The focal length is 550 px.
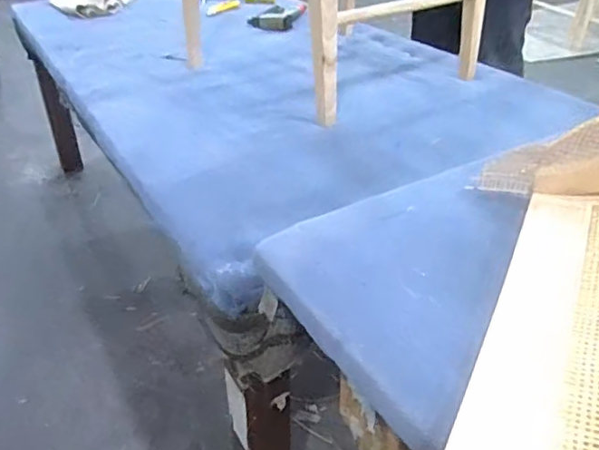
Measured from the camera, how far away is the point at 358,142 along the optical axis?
102.1cm

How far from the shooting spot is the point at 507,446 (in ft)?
1.087

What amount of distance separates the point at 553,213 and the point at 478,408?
257mm

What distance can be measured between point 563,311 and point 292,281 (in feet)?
0.719

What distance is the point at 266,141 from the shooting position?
1.017m

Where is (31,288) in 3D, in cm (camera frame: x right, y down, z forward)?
(-82.1, 19.6, 166.3)

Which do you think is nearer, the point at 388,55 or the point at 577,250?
the point at 577,250

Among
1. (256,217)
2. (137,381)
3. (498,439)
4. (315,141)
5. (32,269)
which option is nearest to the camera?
(498,439)

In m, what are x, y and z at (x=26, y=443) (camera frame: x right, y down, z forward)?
(-0.590, 0.471, 1.173)

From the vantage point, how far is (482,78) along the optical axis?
131.5cm

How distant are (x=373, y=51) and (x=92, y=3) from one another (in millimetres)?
999

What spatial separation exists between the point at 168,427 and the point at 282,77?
0.854m

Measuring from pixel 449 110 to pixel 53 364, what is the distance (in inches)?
44.77

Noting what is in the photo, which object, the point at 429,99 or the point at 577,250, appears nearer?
the point at 577,250

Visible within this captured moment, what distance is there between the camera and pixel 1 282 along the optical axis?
170.1cm

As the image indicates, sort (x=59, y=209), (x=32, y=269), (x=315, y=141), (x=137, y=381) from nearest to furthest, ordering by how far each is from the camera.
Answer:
(x=315, y=141)
(x=137, y=381)
(x=32, y=269)
(x=59, y=209)

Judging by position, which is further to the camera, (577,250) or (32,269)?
(32,269)

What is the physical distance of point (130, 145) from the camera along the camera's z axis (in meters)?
1.006

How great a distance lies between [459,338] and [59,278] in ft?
4.984

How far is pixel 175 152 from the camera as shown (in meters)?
0.974

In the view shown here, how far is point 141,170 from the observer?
36.23 inches

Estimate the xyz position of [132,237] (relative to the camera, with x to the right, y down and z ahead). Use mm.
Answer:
(-554, 41, 1808)

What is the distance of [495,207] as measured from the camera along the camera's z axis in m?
0.587
